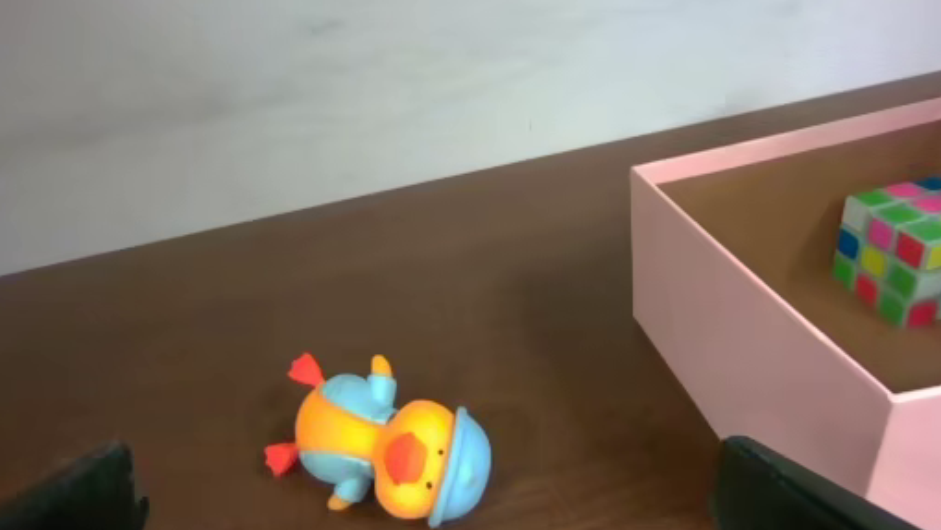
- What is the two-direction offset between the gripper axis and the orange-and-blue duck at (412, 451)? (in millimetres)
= left 9 and down 123
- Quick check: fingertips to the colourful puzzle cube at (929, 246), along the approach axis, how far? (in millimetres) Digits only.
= 199
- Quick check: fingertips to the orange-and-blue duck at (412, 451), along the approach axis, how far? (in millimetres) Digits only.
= 133
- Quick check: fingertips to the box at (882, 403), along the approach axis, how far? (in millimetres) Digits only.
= 72
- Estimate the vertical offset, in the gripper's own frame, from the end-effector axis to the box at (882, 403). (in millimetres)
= down 46
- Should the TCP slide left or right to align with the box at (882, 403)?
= right
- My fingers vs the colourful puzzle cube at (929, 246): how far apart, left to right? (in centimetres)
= right 25
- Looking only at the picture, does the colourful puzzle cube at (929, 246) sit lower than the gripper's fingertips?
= no
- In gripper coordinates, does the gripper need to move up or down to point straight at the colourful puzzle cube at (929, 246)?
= down
